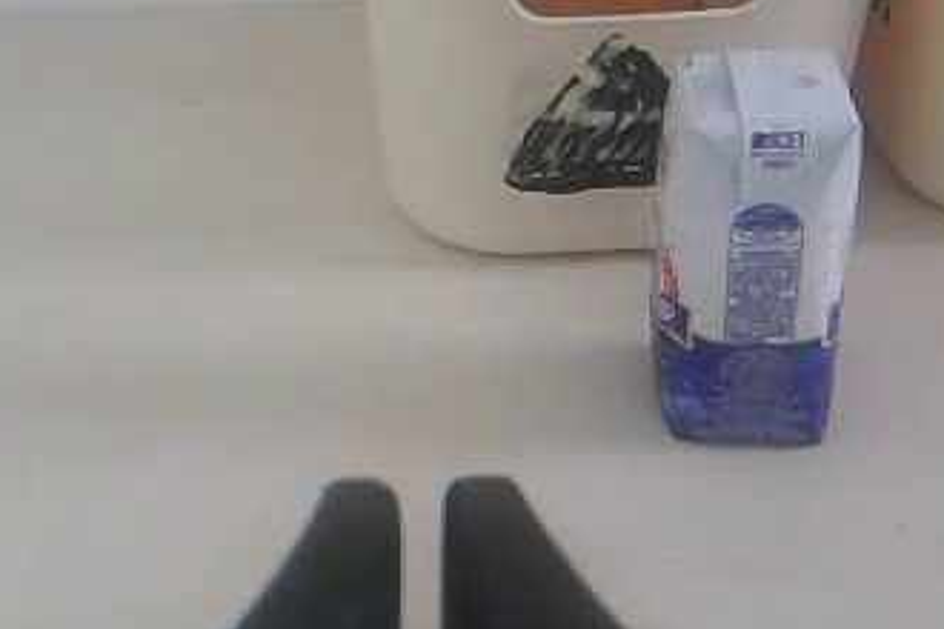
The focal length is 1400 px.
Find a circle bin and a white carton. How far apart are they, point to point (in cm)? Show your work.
Circle bin: pixel (519, 110), depth ≈ 44.7 cm
White carton: pixel (759, 138), depth ≈ 34.6 cm
Difference in the image plane ≈ 5.5 cm
Depth difference = 44.7 - 34.6 = 10.1 cm
Distance = sqrt(difference in the image plane^2 + depth difference^2) = sqrt(5.5^2 + 10.1^2) = 11.5 cm
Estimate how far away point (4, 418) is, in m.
0.43
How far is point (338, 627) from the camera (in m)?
0.09
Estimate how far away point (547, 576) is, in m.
0.10
